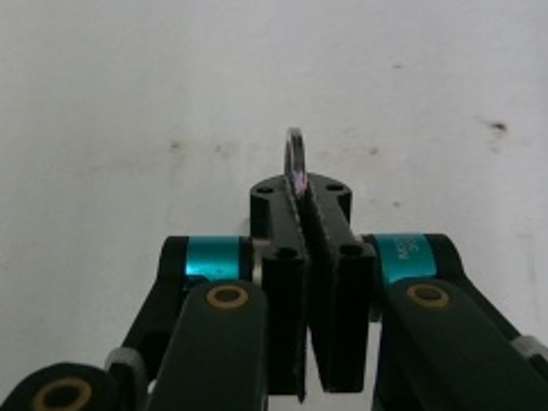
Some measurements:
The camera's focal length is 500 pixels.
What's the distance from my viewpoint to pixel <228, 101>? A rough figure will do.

about 7 in

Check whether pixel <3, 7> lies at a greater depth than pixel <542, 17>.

no

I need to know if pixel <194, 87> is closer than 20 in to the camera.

yes

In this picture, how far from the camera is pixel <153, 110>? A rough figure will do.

about 7 in

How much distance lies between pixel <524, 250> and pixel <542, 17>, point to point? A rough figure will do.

about 4 in

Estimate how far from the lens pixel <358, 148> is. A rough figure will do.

about 7 in

